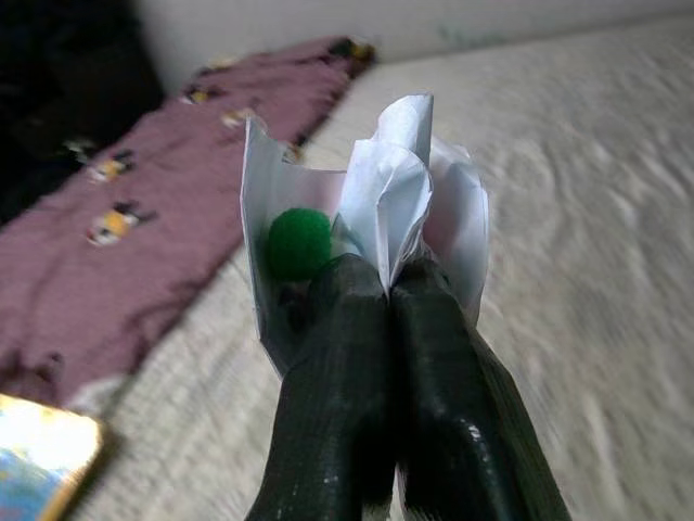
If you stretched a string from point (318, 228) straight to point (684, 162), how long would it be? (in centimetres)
69.9 cm

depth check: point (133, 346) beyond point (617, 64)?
nope

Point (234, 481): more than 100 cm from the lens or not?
nope

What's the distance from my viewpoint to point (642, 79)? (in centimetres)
82.8 cm

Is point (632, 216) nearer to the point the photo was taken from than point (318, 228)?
nope

